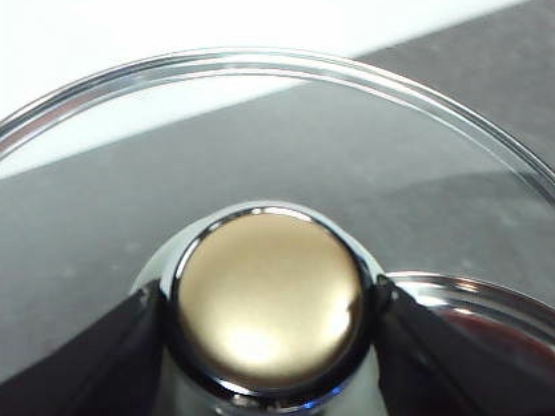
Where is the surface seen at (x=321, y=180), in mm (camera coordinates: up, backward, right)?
(30, -650, 47)

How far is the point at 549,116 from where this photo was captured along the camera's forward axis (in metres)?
0.678

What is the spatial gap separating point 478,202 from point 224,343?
0.530 m

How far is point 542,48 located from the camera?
2.543 feet

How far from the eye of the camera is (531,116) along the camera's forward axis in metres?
0.682

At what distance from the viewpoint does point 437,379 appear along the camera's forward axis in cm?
9.2

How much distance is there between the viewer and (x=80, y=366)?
0.305 feet

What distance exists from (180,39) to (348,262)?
62.4 cm

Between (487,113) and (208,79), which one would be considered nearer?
(208,79)

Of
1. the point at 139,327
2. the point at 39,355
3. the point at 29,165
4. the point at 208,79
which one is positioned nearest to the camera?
the point at 139,327

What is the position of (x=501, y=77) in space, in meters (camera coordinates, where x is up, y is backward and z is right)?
(0.160, -0.740, 0.274)

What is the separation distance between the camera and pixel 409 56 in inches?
31.51

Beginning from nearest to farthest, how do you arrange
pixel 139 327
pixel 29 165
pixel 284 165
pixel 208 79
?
pixel 139 327, pixel 208 79, pixel 284 165, pixel 29 165

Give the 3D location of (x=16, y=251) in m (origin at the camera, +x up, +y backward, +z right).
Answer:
(-0.046, -0.633, -0.273)

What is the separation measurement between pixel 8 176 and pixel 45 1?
229 millimetres

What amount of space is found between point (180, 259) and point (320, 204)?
1.672ft

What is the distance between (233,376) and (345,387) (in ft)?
0.073

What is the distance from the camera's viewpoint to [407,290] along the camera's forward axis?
250mm

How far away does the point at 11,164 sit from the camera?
729 mm

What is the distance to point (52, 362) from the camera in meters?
0.094

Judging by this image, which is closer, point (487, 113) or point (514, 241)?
point (514, 241)

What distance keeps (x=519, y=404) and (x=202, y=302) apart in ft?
0.190

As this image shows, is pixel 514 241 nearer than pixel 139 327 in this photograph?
No
